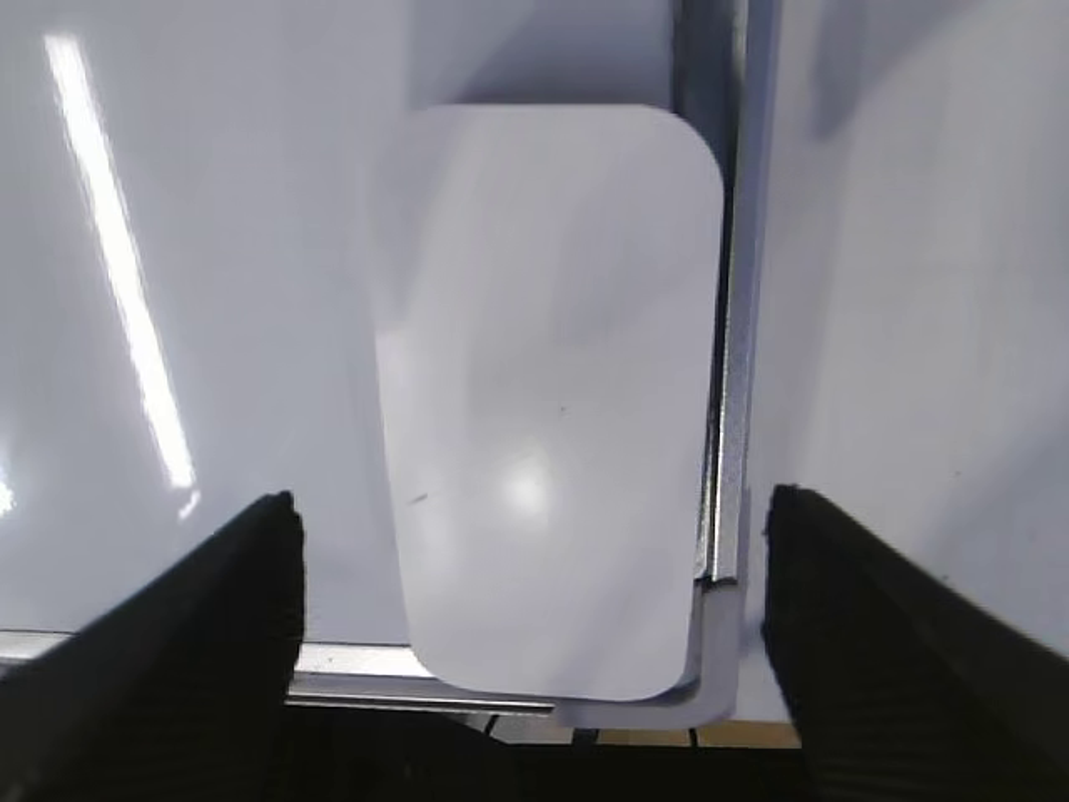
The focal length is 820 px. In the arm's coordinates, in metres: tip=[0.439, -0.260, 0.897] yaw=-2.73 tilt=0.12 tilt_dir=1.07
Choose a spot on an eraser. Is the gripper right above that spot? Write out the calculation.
Eraser: at (545, 391)
Going straight down, the gripper lands at: (546, 399)
Gap right in the image ≈ -0.001 m
Gap up in the image ≈ 0.001 m
Image right, in the arm's axes = (cos(yaw), sin(yaw)) = (cos(-2.73), sin(-2.73)) = (-0.916, -0.400)
Image up, in the arm's axes = (-sin(yaw), cos(yaw)) = (0.400, -0.916)
Move = gap right × image right + gap up × image up = -0.001 × (-0.916, -0.400) + 0.001 × (0.400, -0.916) = (0.001, -0.001) m
Goal = tip + move = (0.439, -0.260) + (0.001, -0.001) = (0.440, -0.261) m
Length of the move = √(0.001² + (-0.001)²) = 0.001 m
Lined up (within 0.02 m)? 0.001 < 0.02, so yes
